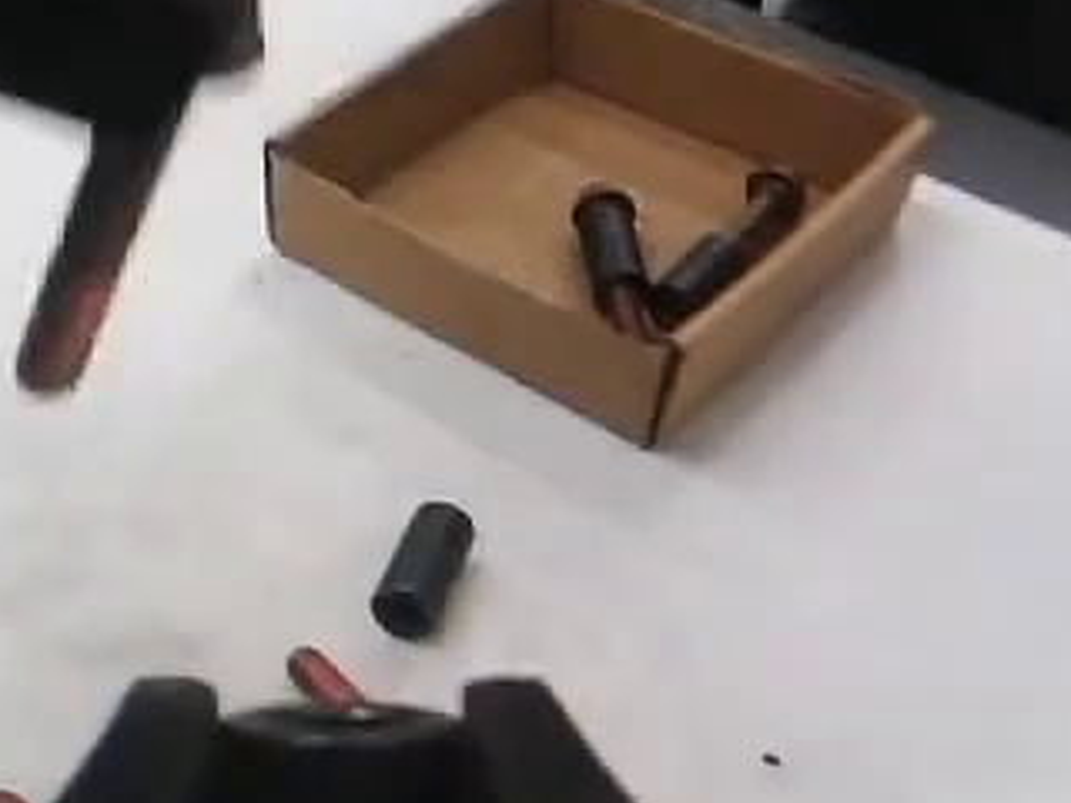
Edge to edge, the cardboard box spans 16.0 centimeters.
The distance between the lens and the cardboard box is 56.2 centimeters.
